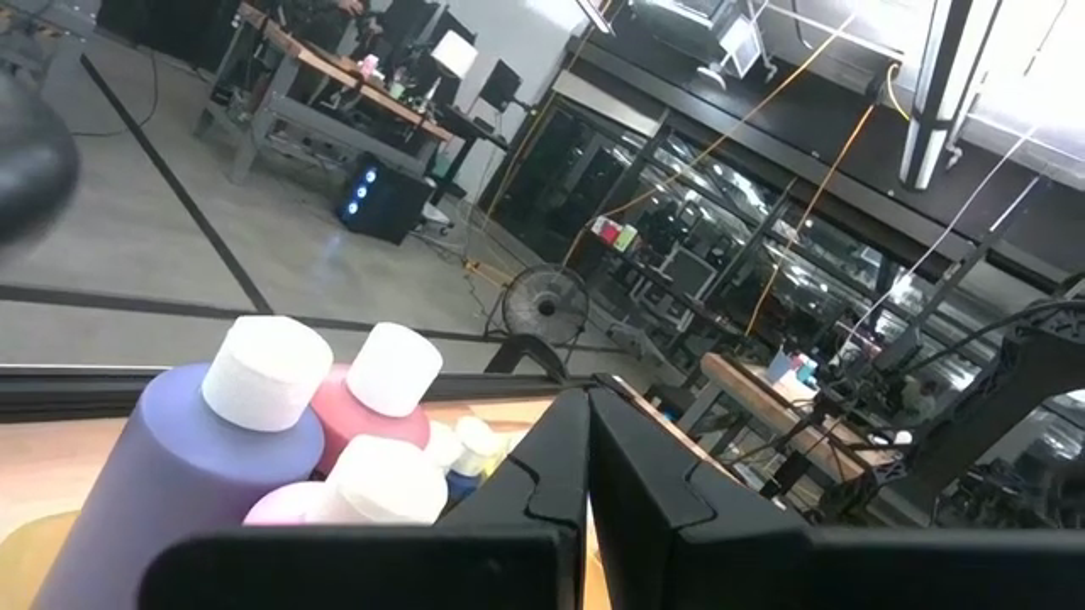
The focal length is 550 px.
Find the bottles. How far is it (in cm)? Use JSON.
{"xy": [272, 422], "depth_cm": 14.6}
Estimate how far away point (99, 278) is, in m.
1.807
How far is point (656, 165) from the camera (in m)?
4.690
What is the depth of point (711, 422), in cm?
214.7
